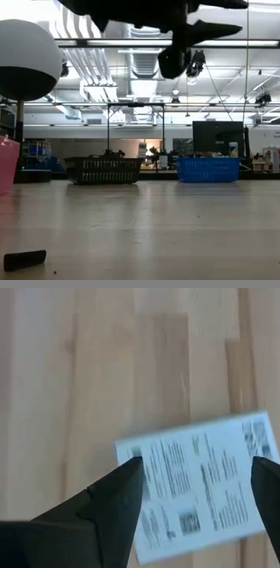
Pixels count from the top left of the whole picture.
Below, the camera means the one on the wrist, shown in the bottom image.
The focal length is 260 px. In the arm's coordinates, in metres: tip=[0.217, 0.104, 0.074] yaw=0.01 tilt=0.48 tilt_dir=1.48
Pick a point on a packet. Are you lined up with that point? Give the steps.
Packet: at (199, 486)
Spot straight below the gripper: (187, 464)
Gap right in the picture ≈ 0.009 m
Gap up in the picture ≈ -0.015 m
Picture right, in the arm's axes = (cos(yaw), sin(yaw)) = (cos(0.01), sin(0.01)) = (1.000, 0.010)
Picture up, in the arm's axes = (-sin(yaw), cos(yaw)) = (-0.010, 1.000)
Move = gap right × picture right + gap up × picture up = 0.009 × (1.000, 0.010) + (-0.015) × (-0.010, 1.000) = (0.009, -0.015) m
New position = tip + move = (0.217, 0.104) + (0.009, -0.015) = (0.226, 0.089) m
Distance to move = √(0.009² + (-0.015)²) = 0.017 m
Lined up (within 0.02 m)? 0.017 < 0.02, so yes
